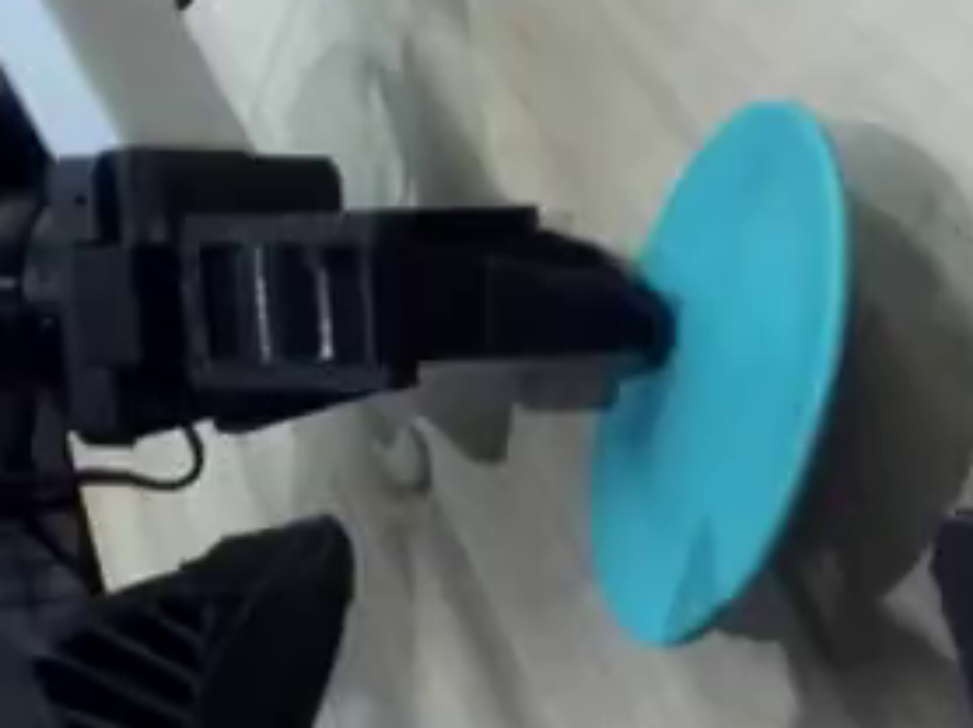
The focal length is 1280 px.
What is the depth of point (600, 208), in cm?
33.7
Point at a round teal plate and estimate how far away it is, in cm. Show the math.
Pixel: (708, 435)
Opposite edges: (657, 643), (793, 107)
Size in pixels = sqrt((793 - 657)**2 + (643 - 107)**2) = 553 px
Real size ~ 10.9 cm
Distance = focal length * real size / size in pixels = 1280 * 10.9 / 553 = 25.2 cm
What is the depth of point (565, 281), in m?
0.284
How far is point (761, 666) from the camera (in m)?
0.278
